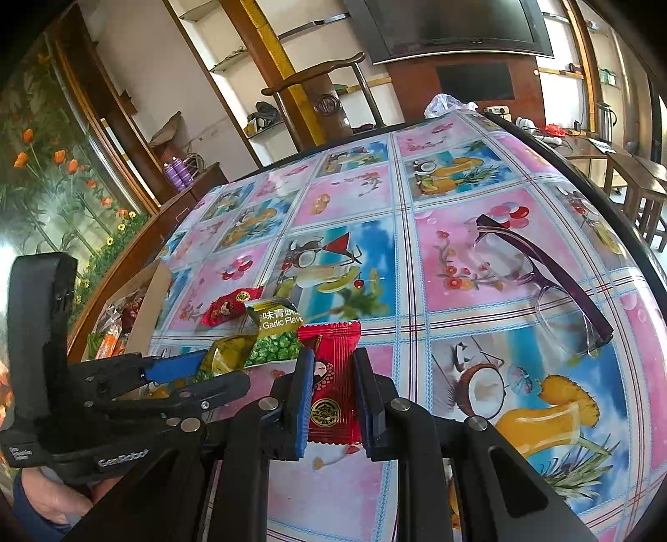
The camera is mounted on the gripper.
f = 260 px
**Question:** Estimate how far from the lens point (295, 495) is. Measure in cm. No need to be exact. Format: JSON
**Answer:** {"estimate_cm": 11}

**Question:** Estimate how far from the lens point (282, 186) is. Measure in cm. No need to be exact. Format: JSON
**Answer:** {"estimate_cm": 45}

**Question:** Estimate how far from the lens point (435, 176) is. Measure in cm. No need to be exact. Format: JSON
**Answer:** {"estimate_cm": 28}

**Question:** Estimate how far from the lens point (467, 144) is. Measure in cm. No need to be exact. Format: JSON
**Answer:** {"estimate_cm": 29}

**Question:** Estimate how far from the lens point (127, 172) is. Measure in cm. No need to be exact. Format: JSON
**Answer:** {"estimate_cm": 99}

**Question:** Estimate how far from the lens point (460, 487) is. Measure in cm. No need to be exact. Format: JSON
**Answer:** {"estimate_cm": 5}

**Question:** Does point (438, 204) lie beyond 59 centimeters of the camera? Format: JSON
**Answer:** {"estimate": false}

